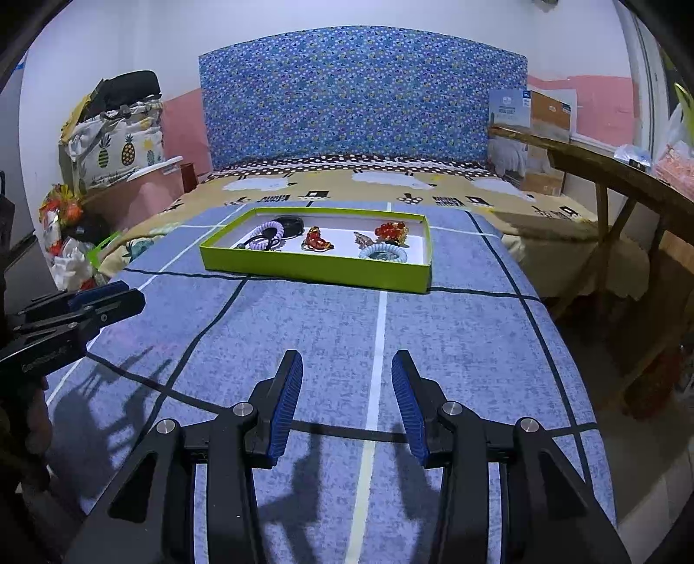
From the pink box at 143,191 to the spot at pixel 433,73 it is 154.5 centimetres.
The depth of the spot at pixel 181,237 exceeds that of the spot at pixel 191,274 by 10.7 centimetres.
In the depth comparison of the pink box at 143,191 and the spot at pixel 433,73, the closer one is the pink box at 143,191.
The camera is separated from the spot at pixel 389,77 by 107.3 centimetres.
The camera is separated from the spot at pixel 406,515 by 10.2 centimetres.
